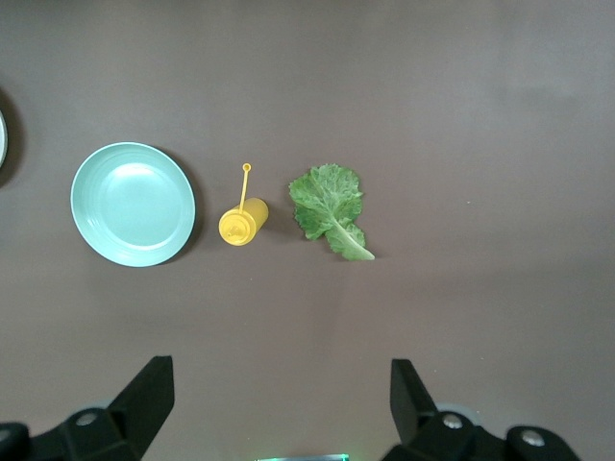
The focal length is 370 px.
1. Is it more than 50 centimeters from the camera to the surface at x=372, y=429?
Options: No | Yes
Yes
